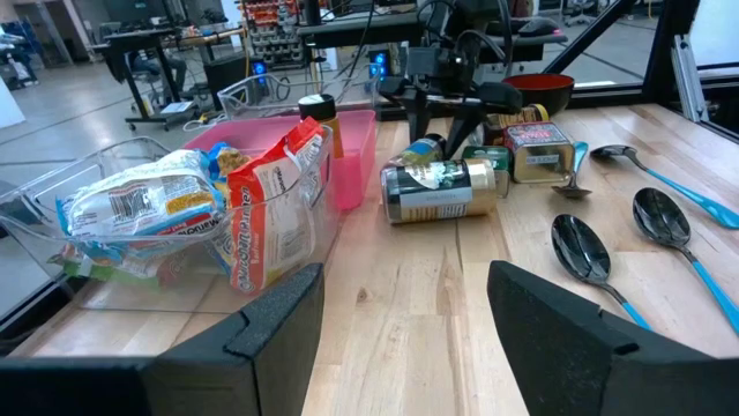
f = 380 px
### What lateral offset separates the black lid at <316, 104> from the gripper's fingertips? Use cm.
Probably 7.8 centimetres left.

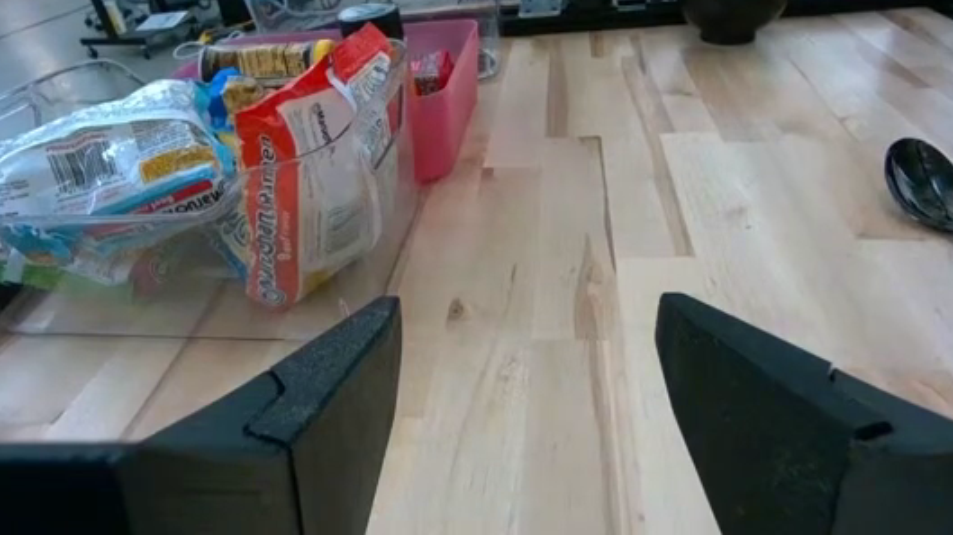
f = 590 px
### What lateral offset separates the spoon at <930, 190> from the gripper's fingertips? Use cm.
Probably 24.1 centimetres right.

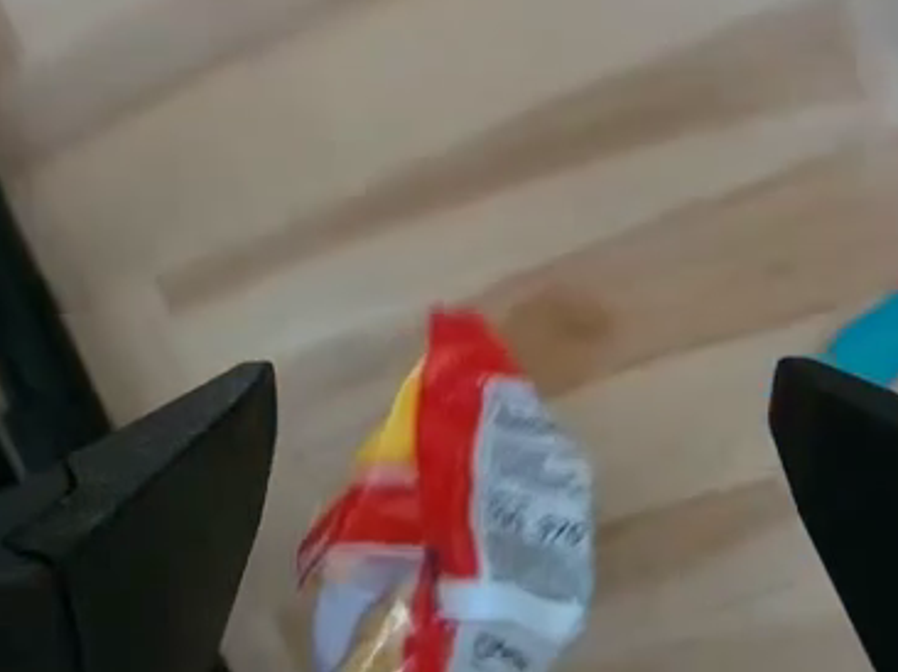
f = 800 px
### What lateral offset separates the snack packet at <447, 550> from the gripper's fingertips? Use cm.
Probably 1.1 centimetres left.

